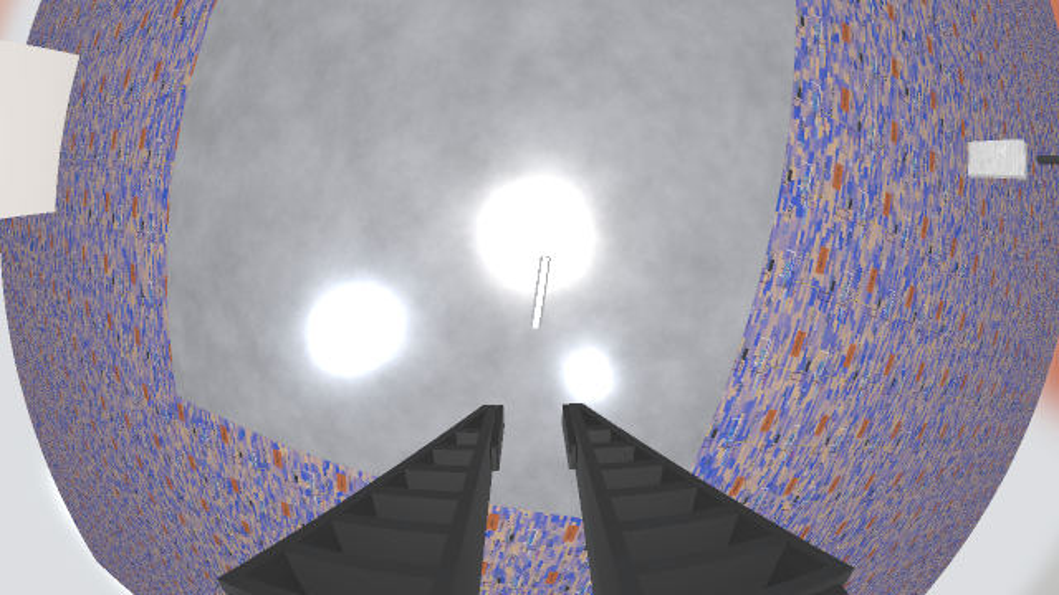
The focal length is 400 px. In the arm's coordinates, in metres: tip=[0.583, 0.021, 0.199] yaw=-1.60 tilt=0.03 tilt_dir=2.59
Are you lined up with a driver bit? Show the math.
Driver bit: pixel (540, 291)
Where the gripper would land: (535, 283)
Offset right in the image ≈ 0.004 m
Offset up in the image ≈ -0.006 m
Image right, in the arm's axes = (cos(yaw), sin(yaw)) = (cos(-1.60), sin(-1.60)) = (-0.029, -1.000)
Image up, in the arm's axes = (-sin(yaw), cos(yaw)) = (1.000, -0.029)
Move = offset right · image right + offset up · image up = 0.004 · (-0.029, -1.000) + (-0.006) · (1.000, -0.029) = (-0.006, -0.004) m
New position = tip + move = (0.583, 0.021) + (-0.006, -0.004) = (0.577, 0.017) m
Distance to move = √((-0.006)² + (-0.004)²) = 0.007 m
Lined up (within 0.02 m)? 0.007 < 0.02, so yes
